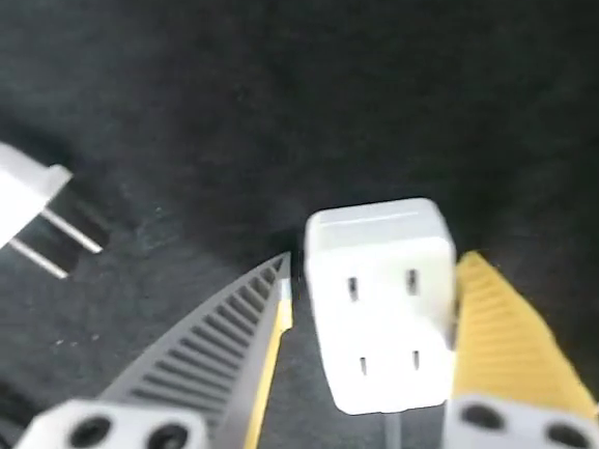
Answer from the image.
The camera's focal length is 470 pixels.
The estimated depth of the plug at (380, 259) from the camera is 9.3 centimeters.
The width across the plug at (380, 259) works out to 3.0 centimeters.
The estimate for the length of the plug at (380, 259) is 4.8 centimeters.
